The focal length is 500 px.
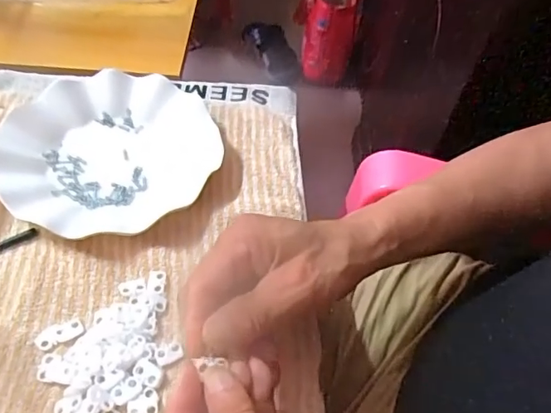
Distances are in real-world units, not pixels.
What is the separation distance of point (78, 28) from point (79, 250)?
312 mm

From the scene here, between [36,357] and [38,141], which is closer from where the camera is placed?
[36,357]

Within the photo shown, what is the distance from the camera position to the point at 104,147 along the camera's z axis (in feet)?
1.418

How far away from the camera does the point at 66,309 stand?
1.110ft

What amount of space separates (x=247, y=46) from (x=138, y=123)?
3.079 ft

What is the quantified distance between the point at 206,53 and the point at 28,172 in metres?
0.956

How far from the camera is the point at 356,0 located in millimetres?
1191

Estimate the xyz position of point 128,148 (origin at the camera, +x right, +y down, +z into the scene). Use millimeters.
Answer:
(-131, -52, 432)

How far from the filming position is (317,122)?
132.4 centimetres

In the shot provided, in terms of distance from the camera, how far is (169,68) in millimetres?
524

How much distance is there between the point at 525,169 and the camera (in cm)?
37.1

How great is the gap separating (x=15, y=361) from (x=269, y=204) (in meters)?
0.214

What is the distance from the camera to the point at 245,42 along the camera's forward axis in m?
1.317

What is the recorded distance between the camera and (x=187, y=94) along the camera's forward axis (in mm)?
457

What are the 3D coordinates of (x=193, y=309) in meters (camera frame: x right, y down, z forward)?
(-0.047, 0.060, 0.284)

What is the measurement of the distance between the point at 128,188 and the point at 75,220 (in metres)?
0.054

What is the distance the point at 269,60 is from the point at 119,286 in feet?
3.576

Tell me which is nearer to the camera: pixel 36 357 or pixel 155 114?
pixel 36 357

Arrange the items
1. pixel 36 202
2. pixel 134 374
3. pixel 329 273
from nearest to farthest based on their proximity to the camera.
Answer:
1. pixel 329 273
2. pixel 134 374
3. pixel 36 202

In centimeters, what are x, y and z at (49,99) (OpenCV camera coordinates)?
(-20.4, -9.7, 43.5)

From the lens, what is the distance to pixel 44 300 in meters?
0.340

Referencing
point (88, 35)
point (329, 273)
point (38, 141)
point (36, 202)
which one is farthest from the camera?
point (88, 35)

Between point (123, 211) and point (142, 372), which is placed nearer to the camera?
point (142, 372)
